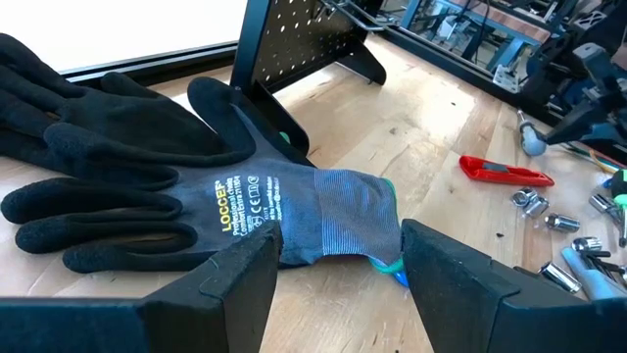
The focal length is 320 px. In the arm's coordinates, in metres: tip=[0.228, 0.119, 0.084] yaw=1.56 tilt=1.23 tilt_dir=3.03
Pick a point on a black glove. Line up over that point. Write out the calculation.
Black glove: at (176, 196)
Going straight down, the gripper lands at: (284, 347)
Offset right in the picture ≈ -0.078 m
Offset up in the picture ≈ 0.068 m
Picture right, in the arm's axes = (cos(yaw), sin(yaw)) = (cos(1.56), sin(1.56)) = (0.011, 1.000)
Picture up, in the arm's axes = (-sin(yaw), cos(yaw)) = (-1.000, 0.011)
Move = offset right × picture right + offset up × picture up = -0.078 × (0.011, 1.000) + 0.068 × (-1.000, 0.011) = (-0.069, -0.077) m
Target = tip + move = (0.228, 0.119) + (-0.069, -0.077) = (0.159, 0.042) m
Distance to move = √((-0.069)² + (-0.077)²) = 0.103 m
Lined up already (within 0.02 m)? 0.103 ≥ 0.02, so no
